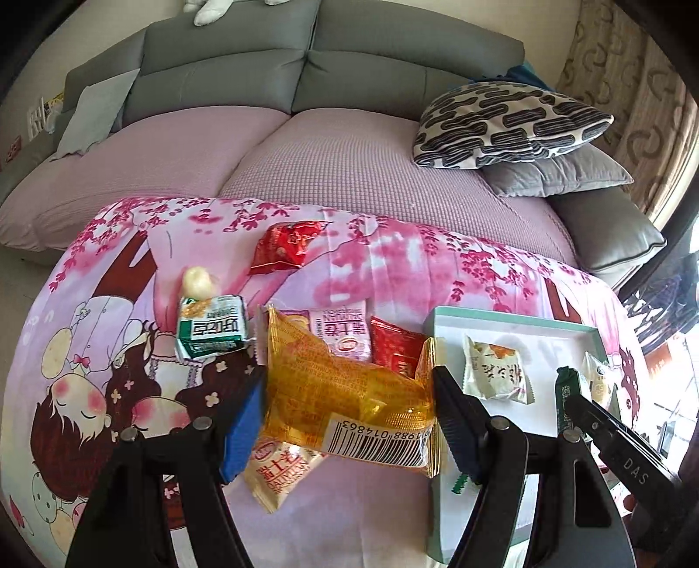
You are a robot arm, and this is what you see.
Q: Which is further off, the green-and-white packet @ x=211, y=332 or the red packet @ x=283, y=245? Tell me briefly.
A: The farther one is the red packet.
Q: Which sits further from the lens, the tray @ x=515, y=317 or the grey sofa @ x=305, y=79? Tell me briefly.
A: The grey sofa is more distant.
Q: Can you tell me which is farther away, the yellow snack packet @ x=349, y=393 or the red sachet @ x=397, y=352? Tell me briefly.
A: The red sachet is further away.
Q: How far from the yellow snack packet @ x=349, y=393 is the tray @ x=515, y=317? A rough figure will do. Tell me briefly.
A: roughly 24 cm
